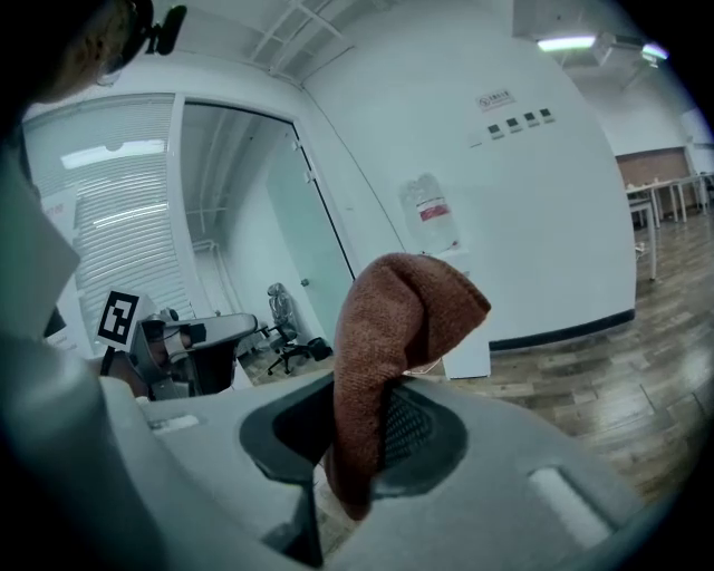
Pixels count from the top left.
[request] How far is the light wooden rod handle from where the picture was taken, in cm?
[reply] not in frame
